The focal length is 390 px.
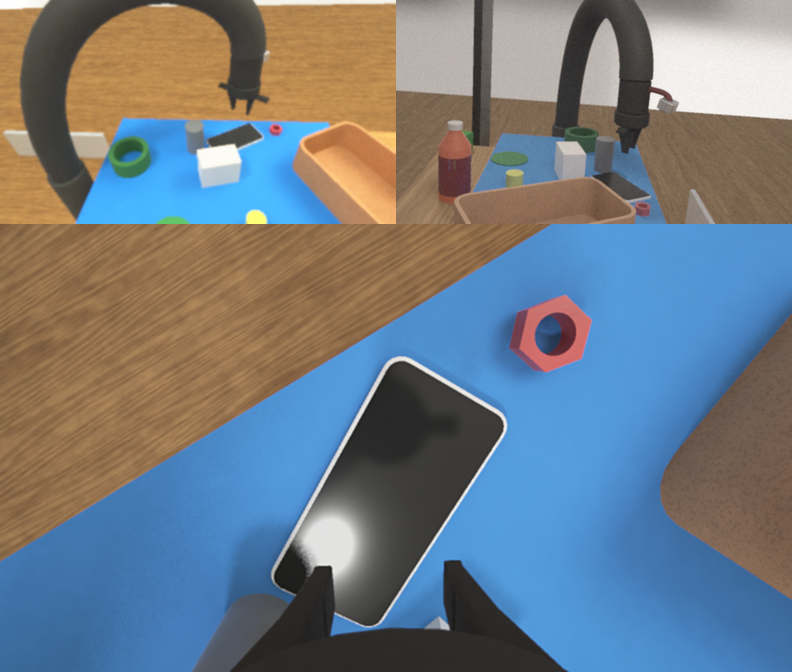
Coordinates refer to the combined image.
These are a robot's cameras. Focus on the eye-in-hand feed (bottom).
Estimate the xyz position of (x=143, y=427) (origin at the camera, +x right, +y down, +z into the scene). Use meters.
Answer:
(-0.754, -0.060, 1.158)

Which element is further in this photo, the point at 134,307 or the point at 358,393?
the point at 134,307

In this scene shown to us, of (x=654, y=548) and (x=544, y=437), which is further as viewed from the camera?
(x=654, y=548)

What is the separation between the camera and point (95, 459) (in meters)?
1.18

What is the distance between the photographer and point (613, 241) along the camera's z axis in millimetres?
197

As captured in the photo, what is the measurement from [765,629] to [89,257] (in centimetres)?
145.5

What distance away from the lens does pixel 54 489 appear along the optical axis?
47.29 inches

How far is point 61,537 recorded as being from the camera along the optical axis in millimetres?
231

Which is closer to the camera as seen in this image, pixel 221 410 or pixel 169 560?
pixel 169 560

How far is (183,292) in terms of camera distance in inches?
41.87

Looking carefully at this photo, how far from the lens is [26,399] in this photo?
1.13 meters

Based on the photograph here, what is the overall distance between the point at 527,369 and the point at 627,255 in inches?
2.90

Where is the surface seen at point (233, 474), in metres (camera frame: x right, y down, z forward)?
(-0.093, 0.015, 0.223)

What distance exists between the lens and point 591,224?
0.19 meters

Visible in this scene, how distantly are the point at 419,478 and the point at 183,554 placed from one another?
15.0cm

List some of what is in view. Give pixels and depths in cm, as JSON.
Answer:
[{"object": "nut", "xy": [568, 338], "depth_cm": 19.8}, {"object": "phone", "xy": [391, 489], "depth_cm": 22.0}]

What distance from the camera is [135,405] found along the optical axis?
3.739ft

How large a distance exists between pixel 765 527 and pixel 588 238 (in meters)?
0.15
